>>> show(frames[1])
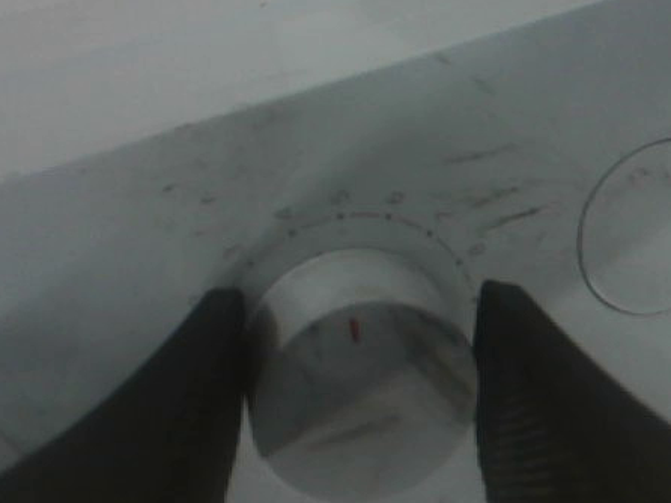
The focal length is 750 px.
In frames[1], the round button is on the right.
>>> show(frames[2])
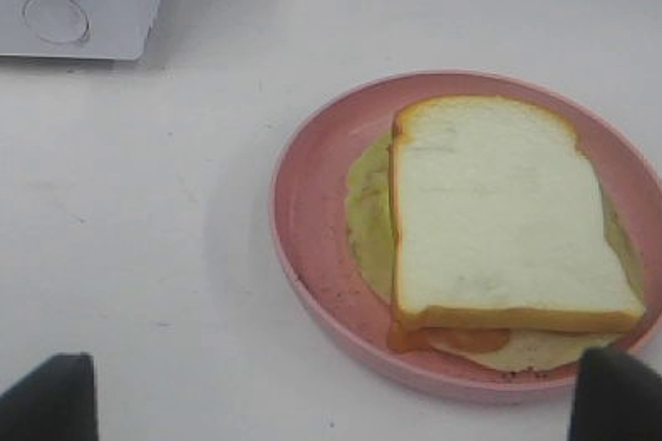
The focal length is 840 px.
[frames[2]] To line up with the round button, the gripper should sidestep left.
